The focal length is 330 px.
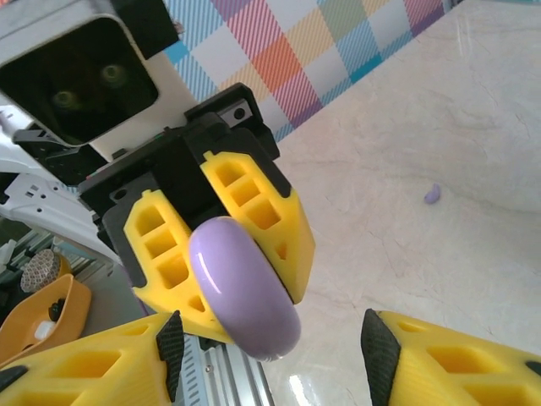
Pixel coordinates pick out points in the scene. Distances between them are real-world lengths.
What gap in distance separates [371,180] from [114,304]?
0.583 metres

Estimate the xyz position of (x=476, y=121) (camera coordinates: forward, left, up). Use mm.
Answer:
(499, -318, 125)

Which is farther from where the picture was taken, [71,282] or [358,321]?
[71,282]

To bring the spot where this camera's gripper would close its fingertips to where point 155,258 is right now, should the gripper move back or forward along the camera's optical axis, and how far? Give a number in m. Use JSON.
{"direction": "forward", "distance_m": 0.027}

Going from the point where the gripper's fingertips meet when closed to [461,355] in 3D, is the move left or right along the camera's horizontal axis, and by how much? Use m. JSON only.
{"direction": "right", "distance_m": 0.039}

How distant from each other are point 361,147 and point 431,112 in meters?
0.127

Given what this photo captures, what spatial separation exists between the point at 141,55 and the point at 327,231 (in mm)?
447

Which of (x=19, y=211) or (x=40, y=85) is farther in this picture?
(x=19, y=211)

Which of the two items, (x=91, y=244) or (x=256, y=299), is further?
(x=91, y=244)

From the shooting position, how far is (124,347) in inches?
2.75

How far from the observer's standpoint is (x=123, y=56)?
0.108 m

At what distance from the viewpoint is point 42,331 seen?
764mm

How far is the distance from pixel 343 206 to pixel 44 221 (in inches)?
16.69

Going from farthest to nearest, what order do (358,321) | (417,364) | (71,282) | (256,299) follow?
(71,282)
(358,321)
(256,299)
(417,364)

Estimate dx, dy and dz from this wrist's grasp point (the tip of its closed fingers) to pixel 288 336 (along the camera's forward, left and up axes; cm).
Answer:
(0.4, -0.5, -0.4)

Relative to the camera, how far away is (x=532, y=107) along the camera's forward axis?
463mm

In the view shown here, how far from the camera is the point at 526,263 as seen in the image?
1.172ft

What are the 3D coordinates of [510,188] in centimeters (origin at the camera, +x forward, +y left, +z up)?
(41.4, -30.7, 2.0)

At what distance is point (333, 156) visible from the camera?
0.621 metres

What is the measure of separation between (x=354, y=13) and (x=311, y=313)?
62.0 centimetres

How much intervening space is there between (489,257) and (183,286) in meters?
0.392

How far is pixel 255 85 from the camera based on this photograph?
0.719 meters

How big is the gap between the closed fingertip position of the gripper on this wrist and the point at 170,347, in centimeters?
2.7

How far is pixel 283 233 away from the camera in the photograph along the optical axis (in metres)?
0.117

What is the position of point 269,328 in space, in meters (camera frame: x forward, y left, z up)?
(0.094, -0.001, -0.035)

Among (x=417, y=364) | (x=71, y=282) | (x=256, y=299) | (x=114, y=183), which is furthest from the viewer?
(x=71, y=282)

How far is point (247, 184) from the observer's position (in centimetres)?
12.8
